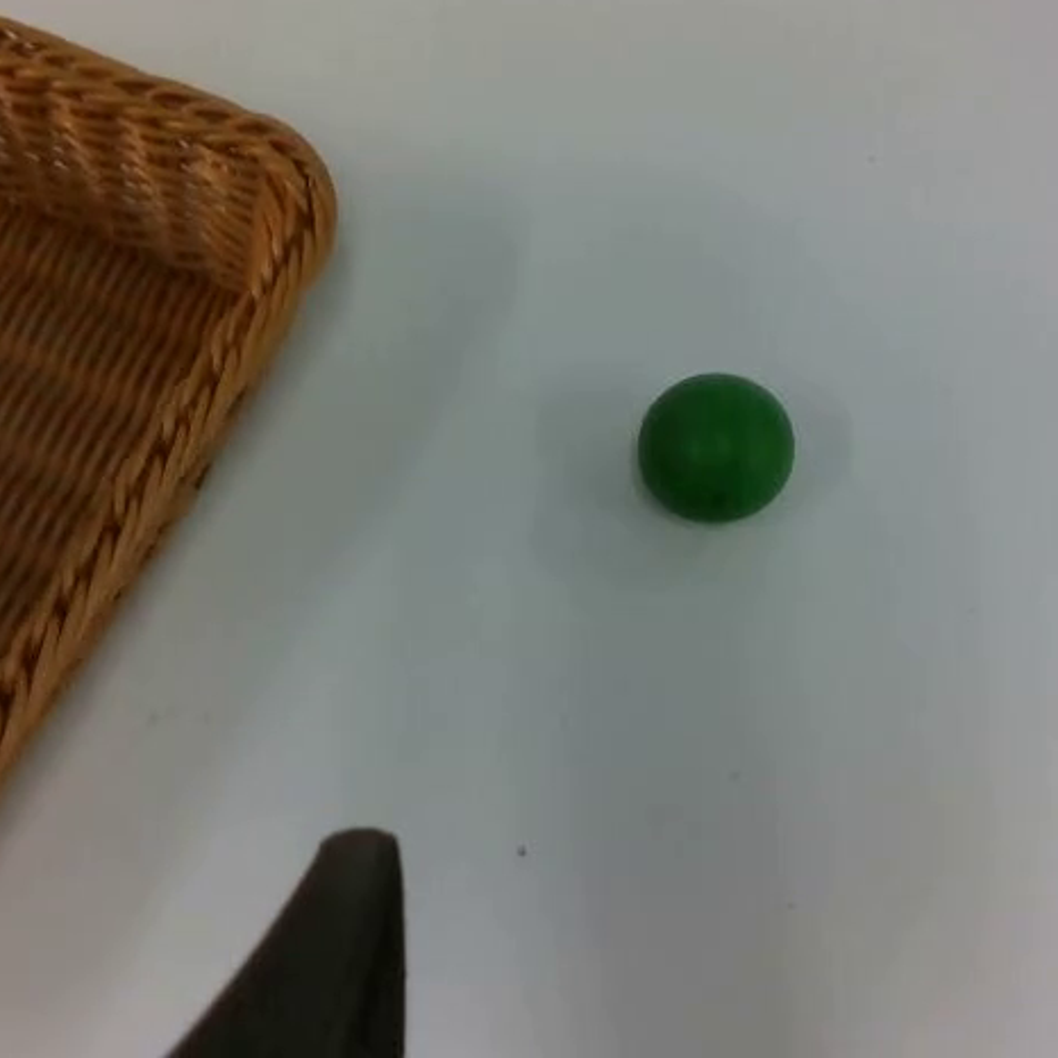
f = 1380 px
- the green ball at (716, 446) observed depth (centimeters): 38.3
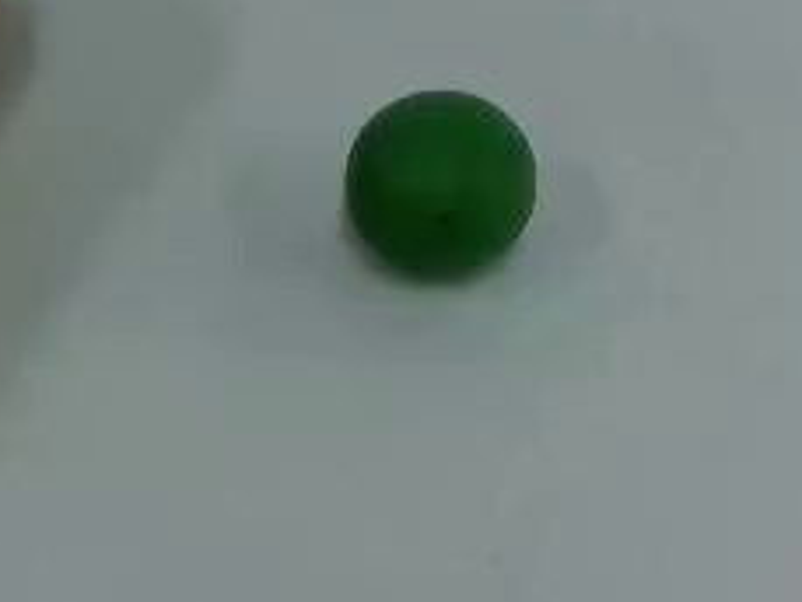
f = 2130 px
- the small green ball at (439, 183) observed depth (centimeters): 47.7
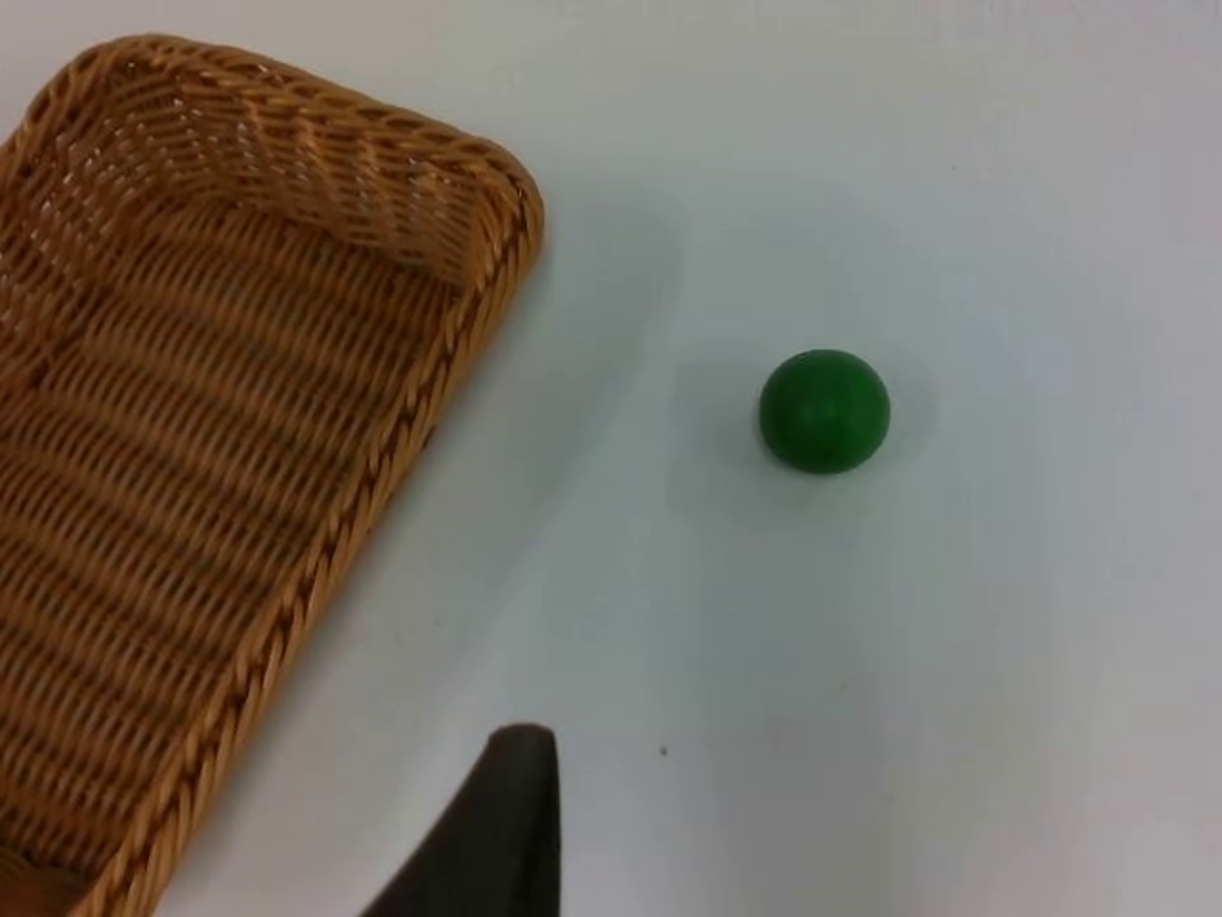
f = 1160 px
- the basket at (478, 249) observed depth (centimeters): 39.5
